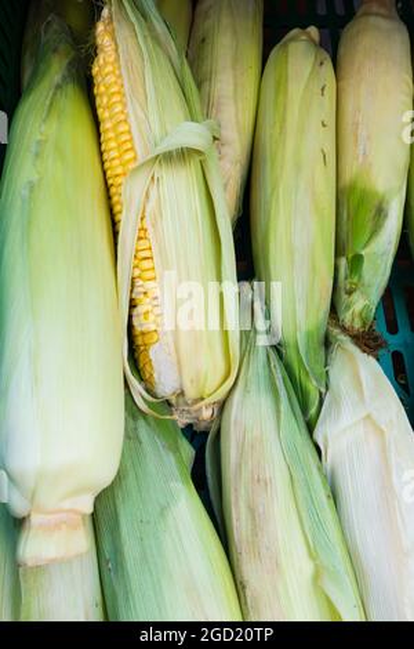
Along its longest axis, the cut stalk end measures 1.3 inches.
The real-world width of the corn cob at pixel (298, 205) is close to 1.9 inches.
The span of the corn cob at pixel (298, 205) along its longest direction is 9.1 inches.
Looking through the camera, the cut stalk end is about 20.2 inches away.
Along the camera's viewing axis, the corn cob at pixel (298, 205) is 25.1 inches out.
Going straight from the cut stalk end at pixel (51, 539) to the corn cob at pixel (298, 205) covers 9.7 inches.
